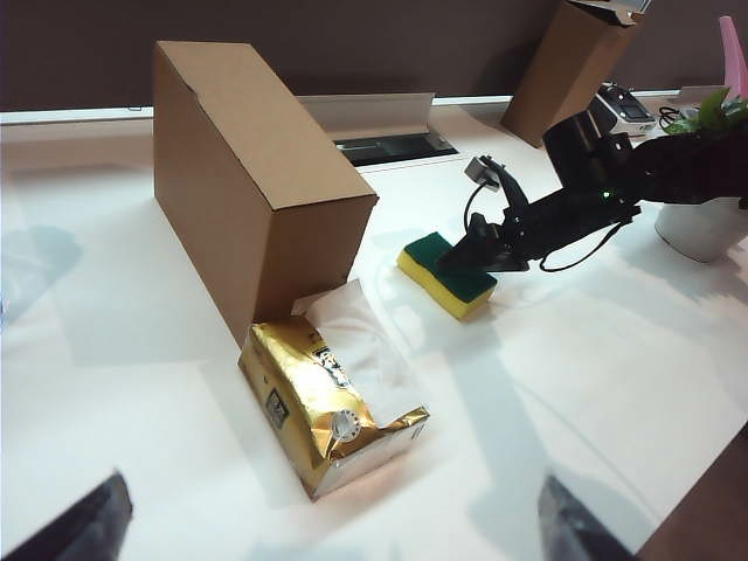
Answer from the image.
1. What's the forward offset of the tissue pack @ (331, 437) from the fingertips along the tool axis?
21.6 cm
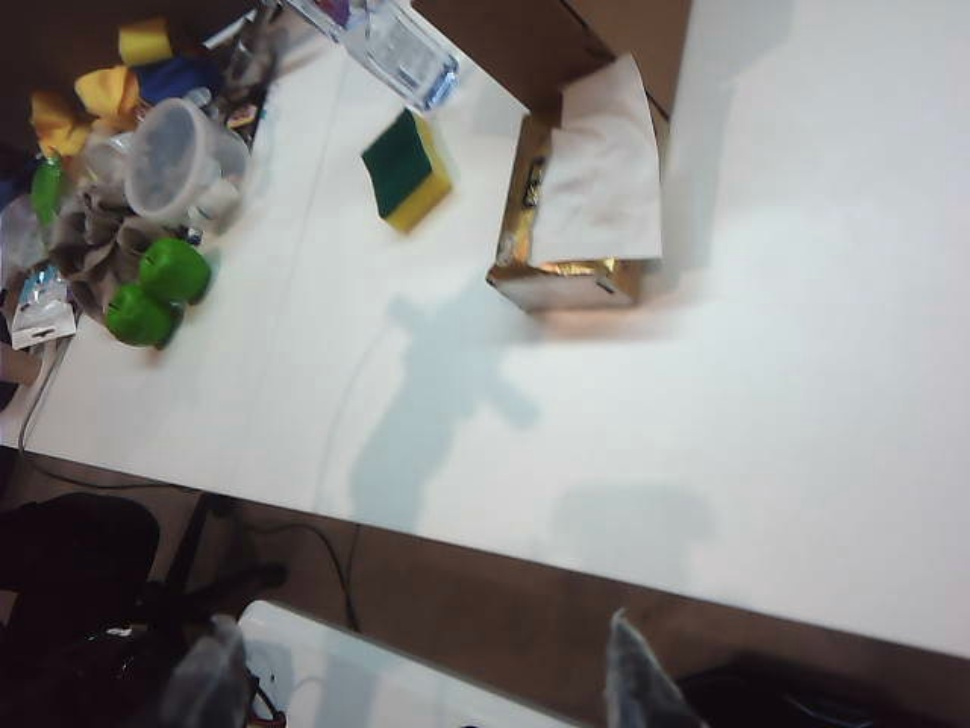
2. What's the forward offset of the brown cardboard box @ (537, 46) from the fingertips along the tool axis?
42.6 cm
